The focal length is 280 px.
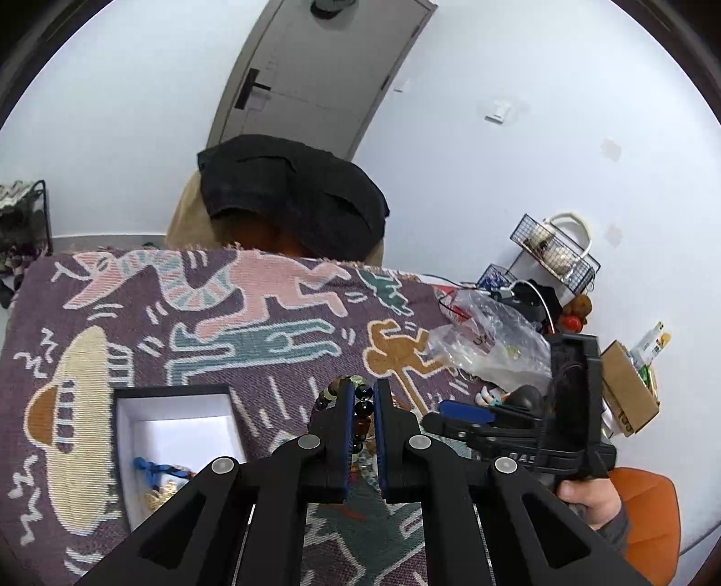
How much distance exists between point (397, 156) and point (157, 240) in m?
1.479

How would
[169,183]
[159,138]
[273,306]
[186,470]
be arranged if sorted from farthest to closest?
[169,183], [159,138], [273,306], [186,470]

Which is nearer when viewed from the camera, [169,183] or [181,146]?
[181,146]

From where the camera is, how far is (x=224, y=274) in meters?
0.374

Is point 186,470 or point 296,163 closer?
point 186,470

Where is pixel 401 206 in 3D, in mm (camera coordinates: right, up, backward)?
(199, 427, -1323)

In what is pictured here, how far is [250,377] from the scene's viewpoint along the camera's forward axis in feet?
0.922

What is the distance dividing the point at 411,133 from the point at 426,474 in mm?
1511

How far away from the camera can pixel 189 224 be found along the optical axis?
0.479m

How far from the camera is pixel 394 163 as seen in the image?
4.484 feet

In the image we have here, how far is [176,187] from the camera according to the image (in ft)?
4.115

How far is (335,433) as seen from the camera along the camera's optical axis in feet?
0.259

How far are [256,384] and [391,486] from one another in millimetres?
253

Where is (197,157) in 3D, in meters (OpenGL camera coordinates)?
(-0.365, 0.315, -0.502)

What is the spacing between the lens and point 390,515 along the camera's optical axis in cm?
21.3

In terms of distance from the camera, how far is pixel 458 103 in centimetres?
102.4

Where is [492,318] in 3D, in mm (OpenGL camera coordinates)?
(260, -47, -507)

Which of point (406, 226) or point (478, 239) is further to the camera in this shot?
point (406, 226)

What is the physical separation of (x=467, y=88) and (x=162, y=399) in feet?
4.805

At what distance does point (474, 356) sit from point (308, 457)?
423 millimetres

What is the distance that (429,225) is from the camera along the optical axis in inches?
46.74

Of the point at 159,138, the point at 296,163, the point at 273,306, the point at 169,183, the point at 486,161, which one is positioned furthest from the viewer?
the point at 169,183

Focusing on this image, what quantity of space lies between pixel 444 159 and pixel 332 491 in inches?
50.85
